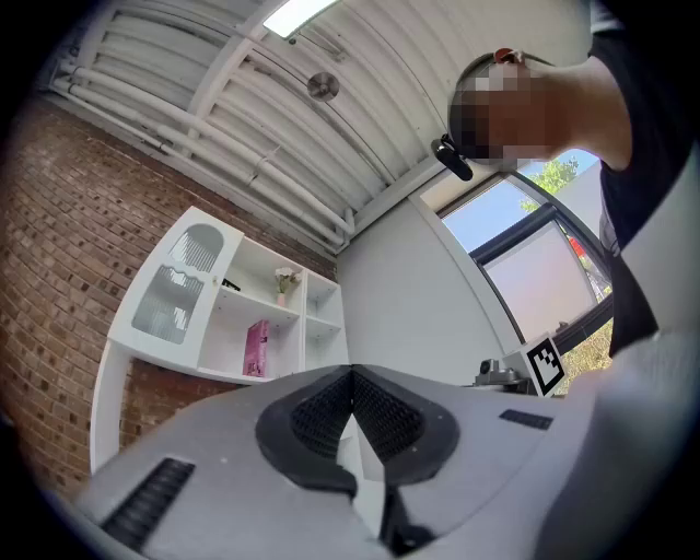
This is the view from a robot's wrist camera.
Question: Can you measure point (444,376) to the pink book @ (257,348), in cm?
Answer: That's roughly 99.7 cm.

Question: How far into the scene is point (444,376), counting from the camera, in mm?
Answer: It's 807 mm away.

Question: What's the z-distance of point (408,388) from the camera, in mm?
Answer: Roughly 71 mm from the viewpoint.

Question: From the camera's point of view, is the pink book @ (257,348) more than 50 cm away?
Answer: Yes.

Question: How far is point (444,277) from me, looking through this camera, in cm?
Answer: Around 106.9 cm.

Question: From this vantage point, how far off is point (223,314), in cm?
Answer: Point (223,314) sits about 71.6 cm away.

